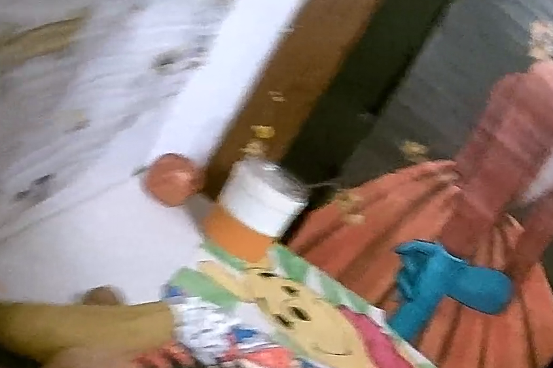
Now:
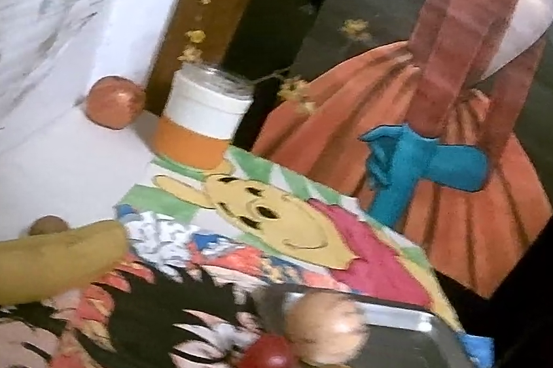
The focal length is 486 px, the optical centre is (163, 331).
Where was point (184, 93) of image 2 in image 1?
[242, 184]
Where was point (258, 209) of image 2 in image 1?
[291, 309]
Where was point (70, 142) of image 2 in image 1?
[126, 212]
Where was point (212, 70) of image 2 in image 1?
[272, 166]
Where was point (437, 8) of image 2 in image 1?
[487, 132]
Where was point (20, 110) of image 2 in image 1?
[87, 173]
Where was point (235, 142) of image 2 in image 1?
[280, 240]
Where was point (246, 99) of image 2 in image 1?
[299, 201]
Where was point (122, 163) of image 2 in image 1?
[171, 242]
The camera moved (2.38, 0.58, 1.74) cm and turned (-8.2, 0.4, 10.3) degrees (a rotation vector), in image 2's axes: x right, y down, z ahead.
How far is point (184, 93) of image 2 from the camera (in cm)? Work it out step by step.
Same point in image 1: (242, 184)
Lens distortion: too large to triangulate
Depth by eye ≈ 44.8 cm
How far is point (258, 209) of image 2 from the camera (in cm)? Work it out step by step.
Same point in image 1: (291, 309)
Lens distortion: small
With the camera's turn undone = (291, 309) rotated by (8.2, -0.4, -10.3) degrees = (278, 216)
Disparity in x = 278 - 258 = 20 px
Pixels from centre = 278 - 163 = 115 px
Depth = (focal length · move right - pixels from centre · move ahead) / disparity = (486 · 2.38 - 115 · 1.74) / 20 = (1156.68 - 200.1) / 20 = 956.58 / 20 = 47.8 cm
